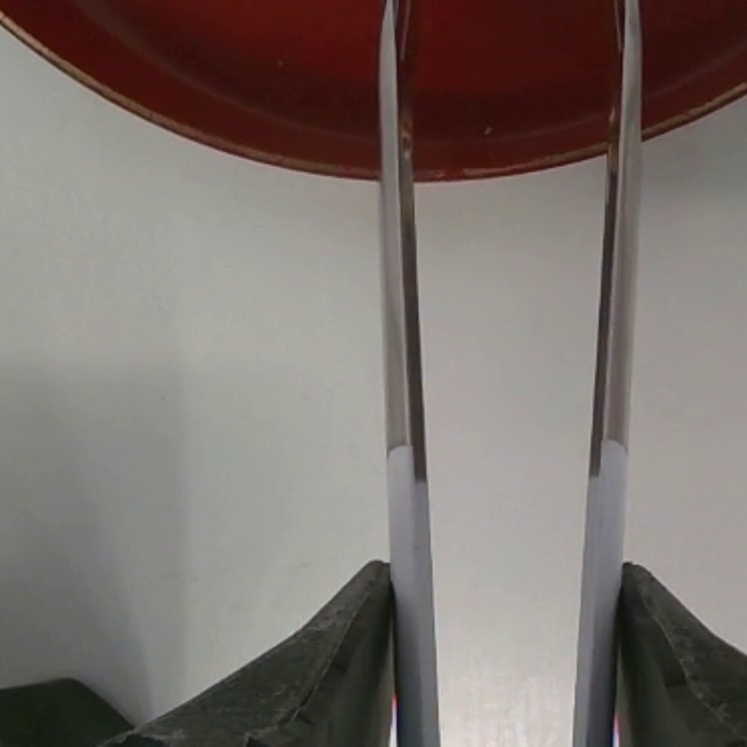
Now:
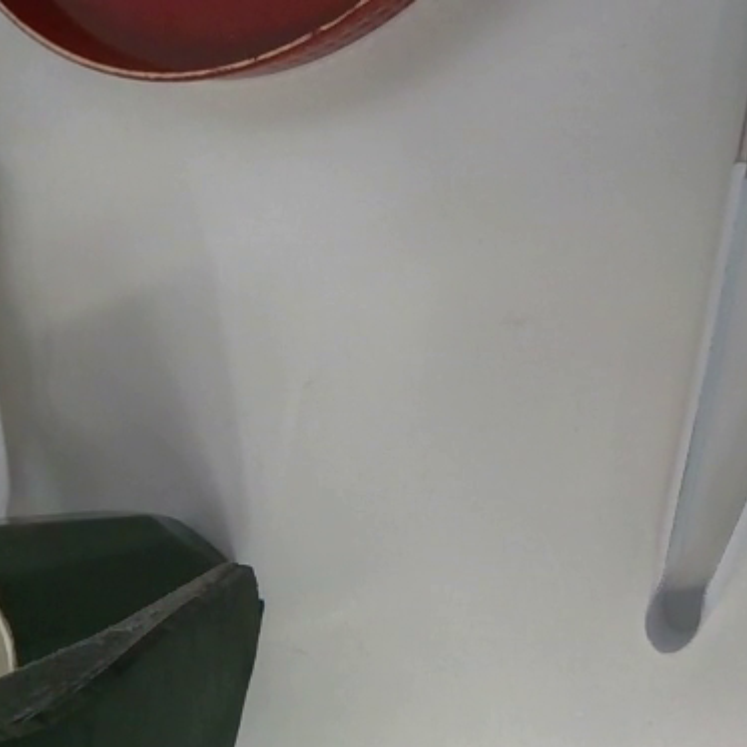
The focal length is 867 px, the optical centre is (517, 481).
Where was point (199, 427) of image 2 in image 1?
[123, 570]
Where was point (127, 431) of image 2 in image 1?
[4, 542]
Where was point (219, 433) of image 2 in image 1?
[153, 586]
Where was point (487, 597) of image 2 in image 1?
out of view
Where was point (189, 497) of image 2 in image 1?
[93, 648]
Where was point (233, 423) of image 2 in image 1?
[177, 579]
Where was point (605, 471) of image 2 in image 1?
out of view
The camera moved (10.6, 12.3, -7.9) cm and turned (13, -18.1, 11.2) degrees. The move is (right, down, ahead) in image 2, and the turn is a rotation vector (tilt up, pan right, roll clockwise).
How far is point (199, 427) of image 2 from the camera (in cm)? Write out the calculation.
Match in image 1: (123, 570)
Lens distortion: small
Corrected for the turn = (123, 570) rotated by (-13, 18.1, -11.2) degrees = (450, 809)
Parallax in y = 809 - 427 = 382 px
Pixels from centre = 809 - 481 = 328 px
Depth = (focal length · move down - pixels from centre · move ahead) / parallax = (867 · 12.3 - 328 · (-7.9)) / 382 = (10664.1 - (-2591.2)) / 382 = 13255.3 / 382 = 34.7 cm
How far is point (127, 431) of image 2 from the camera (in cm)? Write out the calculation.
Match in image 1: (4, 542)
Lens distortion: small
Corrected for the turn = (4, 542) rotated by (-13, 18.1, -11.2) degrees = (346, 795)
Parallax in y = 795 - 431 = 364 px
Pixels from centre = 795 - 481 = 314 px
Depth = (focal length · move down - pixels from centre · move ahead) / parallax = (867 · 12.3 - 314 · (-7.9)) / 364 = (10664.1 - (-2480.6)) / 364 = 13144.7 / 364 = 36.1 cm
